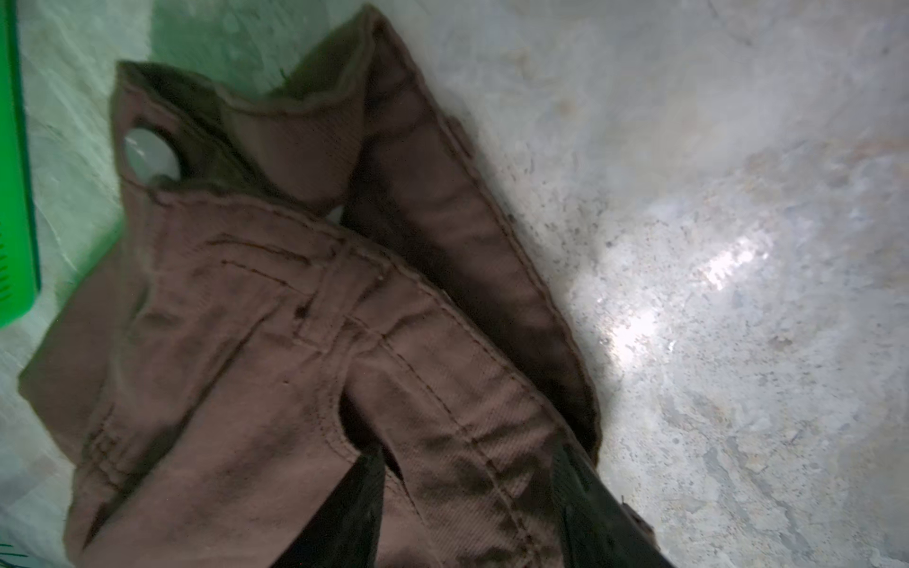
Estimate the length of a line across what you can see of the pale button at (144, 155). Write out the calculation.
Real span ≈ 1.4 cm
Edges: (127, 159), (174, 150)
Apparent span = sqrt((174 - 127)^2 + (159 - 150)^2) = 48 px
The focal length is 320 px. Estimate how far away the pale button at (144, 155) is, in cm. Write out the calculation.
Depth = focal length * real span / apparent span = 320 * 1.4 / 48 = 9.3 cm
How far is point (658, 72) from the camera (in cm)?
8.4
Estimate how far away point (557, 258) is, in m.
0.11
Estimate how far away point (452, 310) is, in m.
0.11
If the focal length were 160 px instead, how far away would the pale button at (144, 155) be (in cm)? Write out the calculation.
Depth = focal length * real span / apparent span = 160 * 1.4 / 48 = 4.7 cm
